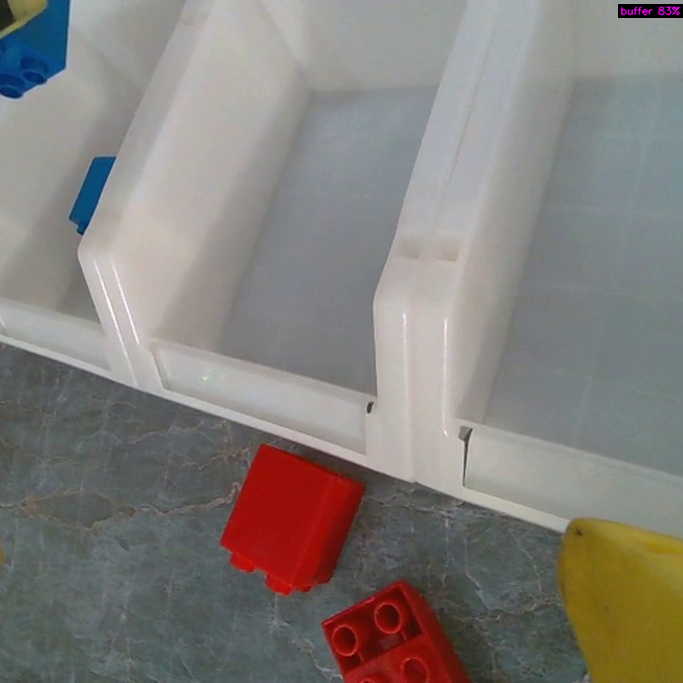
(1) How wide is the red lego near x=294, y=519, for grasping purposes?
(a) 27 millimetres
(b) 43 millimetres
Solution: b
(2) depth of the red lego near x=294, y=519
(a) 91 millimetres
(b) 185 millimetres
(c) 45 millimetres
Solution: b
